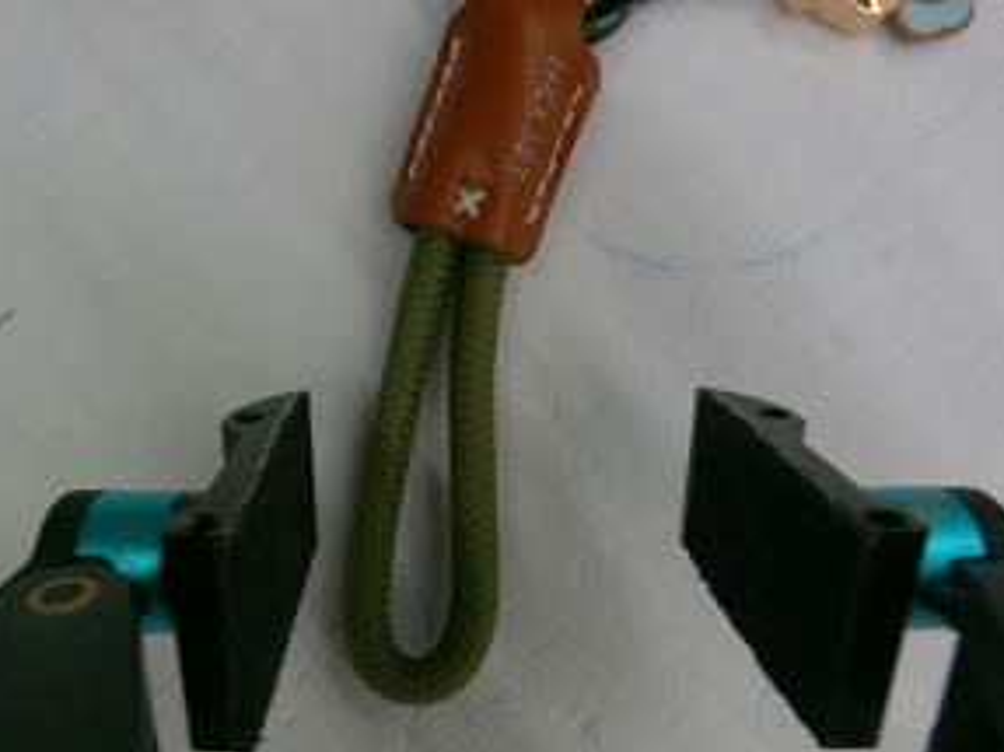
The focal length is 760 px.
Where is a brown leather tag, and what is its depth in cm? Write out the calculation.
Location: (512, 85)
Edge pixels: (429, 93), (575, 141)
Size in pixels = sqrt((575 - 429)^2 + (141 - 93)^2) = 154 px
Real size ≈ 2.2 cm
Depth = focal length * real size / size in pixels = 760 * 2.2 / 154 = 10.9 cm
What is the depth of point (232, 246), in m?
0.117
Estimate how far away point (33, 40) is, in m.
0.115
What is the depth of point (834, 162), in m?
0.122
